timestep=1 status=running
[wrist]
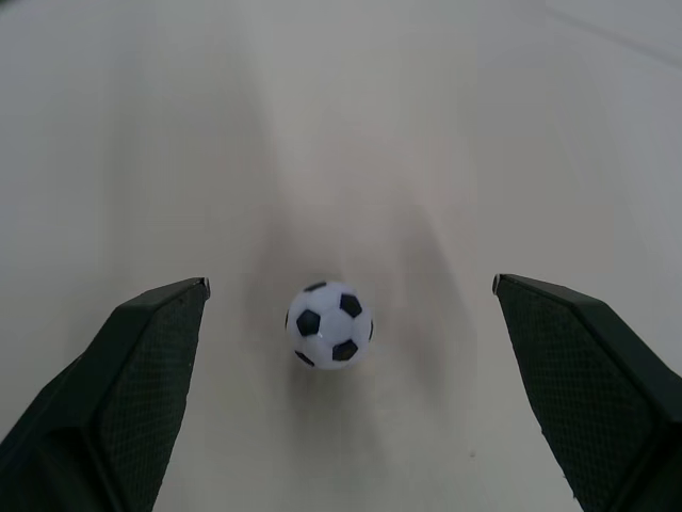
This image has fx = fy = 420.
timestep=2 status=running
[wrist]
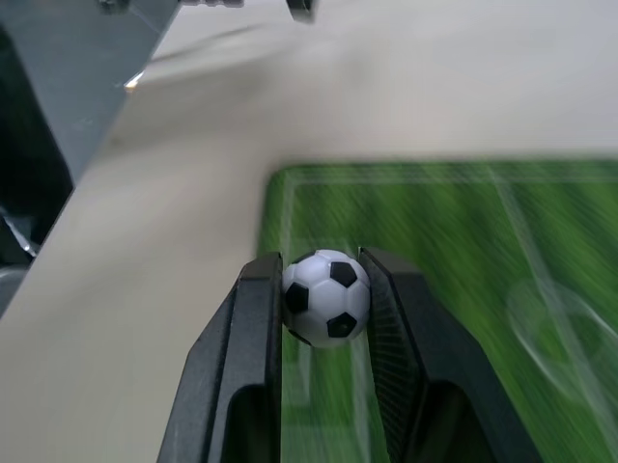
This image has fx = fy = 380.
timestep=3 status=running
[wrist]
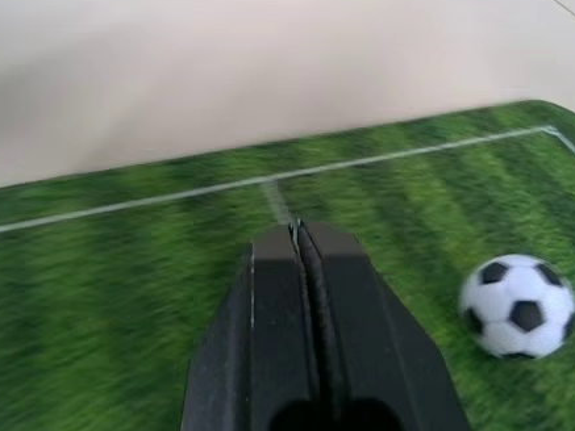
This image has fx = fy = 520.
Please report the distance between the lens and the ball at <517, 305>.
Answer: 0.115 m
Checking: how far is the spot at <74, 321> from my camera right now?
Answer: 0.111 m
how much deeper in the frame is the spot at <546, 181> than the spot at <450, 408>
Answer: 0.106 m
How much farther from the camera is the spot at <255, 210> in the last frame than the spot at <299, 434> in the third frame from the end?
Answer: 0.028 m
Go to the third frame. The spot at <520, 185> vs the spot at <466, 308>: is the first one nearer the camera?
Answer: No
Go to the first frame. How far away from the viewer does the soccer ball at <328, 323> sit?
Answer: 0.116 m
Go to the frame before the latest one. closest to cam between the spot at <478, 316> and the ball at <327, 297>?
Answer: The ball at <327, 297>
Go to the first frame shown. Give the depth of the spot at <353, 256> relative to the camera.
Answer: 0.135 m
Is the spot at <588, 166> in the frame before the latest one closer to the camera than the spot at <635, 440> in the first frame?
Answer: No
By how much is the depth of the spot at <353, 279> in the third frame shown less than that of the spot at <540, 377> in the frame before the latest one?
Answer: 0.055 m
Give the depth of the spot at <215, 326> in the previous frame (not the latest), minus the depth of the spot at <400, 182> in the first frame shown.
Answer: -0.085 m
